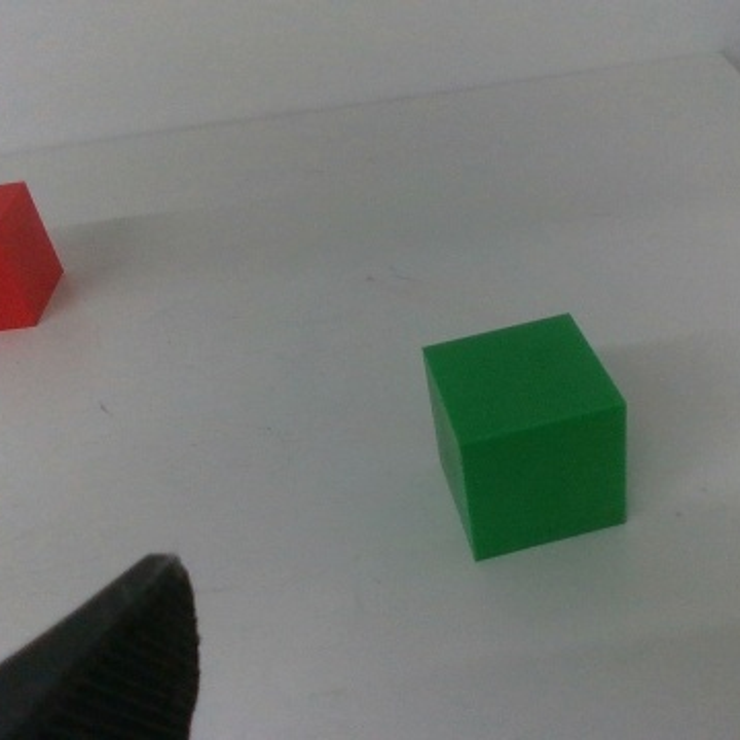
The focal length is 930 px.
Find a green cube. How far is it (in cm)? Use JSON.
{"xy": [527, 434], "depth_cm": 26.5}
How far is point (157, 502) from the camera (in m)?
0.33
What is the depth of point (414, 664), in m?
0.26
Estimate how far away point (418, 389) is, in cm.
36.6
